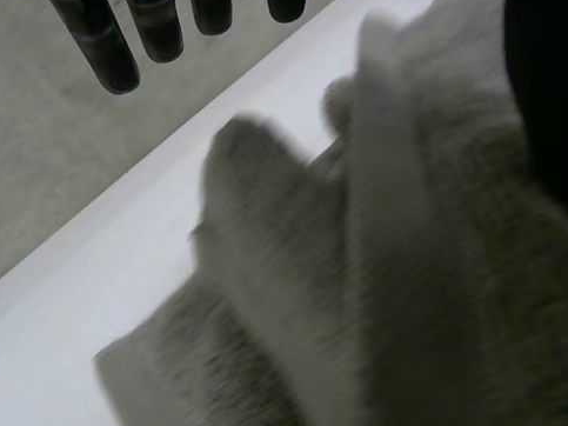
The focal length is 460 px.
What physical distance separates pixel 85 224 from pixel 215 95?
0.265 m

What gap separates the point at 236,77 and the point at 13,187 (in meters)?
0.322

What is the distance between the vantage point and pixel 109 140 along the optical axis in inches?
22.88

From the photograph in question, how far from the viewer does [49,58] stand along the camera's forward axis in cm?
53.6

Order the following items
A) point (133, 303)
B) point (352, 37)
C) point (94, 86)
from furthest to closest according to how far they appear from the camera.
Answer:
point (94, 86), point (352, 37), point (133, 303)

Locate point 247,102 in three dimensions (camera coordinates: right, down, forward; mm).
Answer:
(-39, -119, 495)

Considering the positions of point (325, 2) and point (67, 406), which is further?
point (325, 2)

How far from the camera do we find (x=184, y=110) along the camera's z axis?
0.628 m

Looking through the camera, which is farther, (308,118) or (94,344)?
(308,118)

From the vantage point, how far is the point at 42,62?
533mm

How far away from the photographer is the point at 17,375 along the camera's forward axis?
0.268 metres

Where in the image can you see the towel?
(450, 321)

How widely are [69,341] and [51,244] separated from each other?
29.4 cm

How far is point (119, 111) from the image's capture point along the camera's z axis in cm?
58.3

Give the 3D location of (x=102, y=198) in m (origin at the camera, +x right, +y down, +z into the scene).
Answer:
(-0.214, -0.018, 0.551)

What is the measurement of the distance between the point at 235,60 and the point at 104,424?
566 millimetres

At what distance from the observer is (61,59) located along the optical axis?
0.543 m

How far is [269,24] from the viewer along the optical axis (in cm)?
68.4
